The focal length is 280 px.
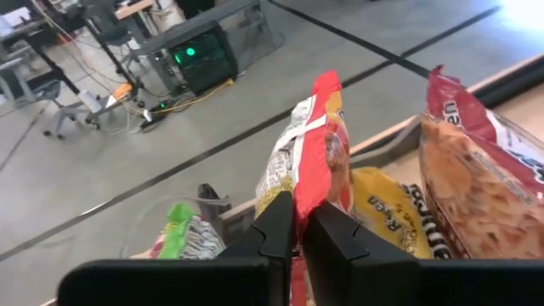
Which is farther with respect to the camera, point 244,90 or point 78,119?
point 78,119

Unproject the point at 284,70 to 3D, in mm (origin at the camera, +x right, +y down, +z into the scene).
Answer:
(98, -788, 2530)

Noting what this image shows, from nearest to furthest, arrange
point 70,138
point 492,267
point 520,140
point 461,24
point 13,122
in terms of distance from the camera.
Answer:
point 492,267 < point 520,140 < point 461,24 < point 70,138 < point 13,122

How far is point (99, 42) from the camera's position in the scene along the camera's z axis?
9.149 feet

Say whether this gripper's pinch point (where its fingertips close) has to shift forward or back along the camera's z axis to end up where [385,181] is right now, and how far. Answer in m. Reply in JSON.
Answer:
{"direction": "forward", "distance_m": 0.053}

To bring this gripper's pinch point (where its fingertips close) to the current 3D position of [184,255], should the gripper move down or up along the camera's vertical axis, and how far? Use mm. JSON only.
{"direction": "down", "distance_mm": 34}

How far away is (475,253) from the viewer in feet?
0.379

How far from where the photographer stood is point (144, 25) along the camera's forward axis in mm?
2820

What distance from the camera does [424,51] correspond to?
6.551ft

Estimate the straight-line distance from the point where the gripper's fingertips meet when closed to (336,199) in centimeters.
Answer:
1.5

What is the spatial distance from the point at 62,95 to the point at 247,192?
323.3cm

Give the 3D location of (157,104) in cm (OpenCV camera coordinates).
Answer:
(-122.1, -54.4, 288.7)

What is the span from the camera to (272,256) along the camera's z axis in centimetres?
5.9

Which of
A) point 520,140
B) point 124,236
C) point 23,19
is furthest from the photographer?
point 23,19

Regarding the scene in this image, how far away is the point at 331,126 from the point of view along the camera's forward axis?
0.114 m

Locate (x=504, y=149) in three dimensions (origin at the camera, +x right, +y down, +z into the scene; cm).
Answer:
(9.2, -0.3, 10.9)

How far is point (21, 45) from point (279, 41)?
254.1cm

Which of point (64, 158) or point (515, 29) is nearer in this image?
point (515, 29)

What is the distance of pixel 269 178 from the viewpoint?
110mm

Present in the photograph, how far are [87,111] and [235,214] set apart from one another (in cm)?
364.6

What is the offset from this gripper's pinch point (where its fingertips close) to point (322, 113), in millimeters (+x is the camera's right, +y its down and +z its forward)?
(11, -38, 11)

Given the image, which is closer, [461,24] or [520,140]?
[520,140]

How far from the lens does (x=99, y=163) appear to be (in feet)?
8.180

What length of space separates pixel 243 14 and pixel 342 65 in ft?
6.637

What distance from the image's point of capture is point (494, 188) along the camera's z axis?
0.338 ft

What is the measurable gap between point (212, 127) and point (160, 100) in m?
1.053

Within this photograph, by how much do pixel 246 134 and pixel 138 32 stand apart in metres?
1.609
